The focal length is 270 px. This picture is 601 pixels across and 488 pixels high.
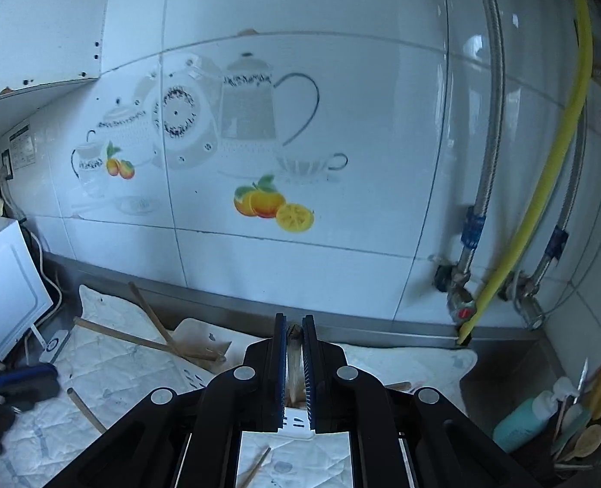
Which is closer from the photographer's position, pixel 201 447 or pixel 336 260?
pixel 201 447

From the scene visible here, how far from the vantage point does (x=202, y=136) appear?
0.939 feet

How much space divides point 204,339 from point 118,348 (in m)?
0.250

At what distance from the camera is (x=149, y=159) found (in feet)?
1.016

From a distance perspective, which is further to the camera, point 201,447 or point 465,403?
point 465,403

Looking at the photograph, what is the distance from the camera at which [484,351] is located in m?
0.336

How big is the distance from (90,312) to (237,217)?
448 mm

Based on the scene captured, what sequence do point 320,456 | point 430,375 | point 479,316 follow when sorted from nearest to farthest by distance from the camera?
1. point 320,456
2. point 479,316
3. point 430,375

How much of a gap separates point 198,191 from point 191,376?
235mm

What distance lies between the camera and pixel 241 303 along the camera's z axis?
391 millimetres

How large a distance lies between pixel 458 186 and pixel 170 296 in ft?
1.462

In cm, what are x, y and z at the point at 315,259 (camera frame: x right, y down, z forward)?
(2.0, 2.0, 34.3)

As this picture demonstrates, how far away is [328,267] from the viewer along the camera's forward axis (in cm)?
34.6

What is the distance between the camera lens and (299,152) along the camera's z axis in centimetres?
28.1

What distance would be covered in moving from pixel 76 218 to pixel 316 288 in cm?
48.4

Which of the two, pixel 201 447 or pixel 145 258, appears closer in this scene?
pixel 201 447

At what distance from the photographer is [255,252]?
0.354 metres

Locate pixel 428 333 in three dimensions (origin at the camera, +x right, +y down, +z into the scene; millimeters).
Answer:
(192, 131, 348)

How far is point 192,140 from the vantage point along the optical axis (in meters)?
0.290

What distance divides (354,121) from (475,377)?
472mm

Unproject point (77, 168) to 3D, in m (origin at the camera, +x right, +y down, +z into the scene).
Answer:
(-0.392, -0.141, 0.332)

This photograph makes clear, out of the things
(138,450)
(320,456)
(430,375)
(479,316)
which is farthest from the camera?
(430,375)

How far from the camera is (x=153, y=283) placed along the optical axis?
41.3 centimetres
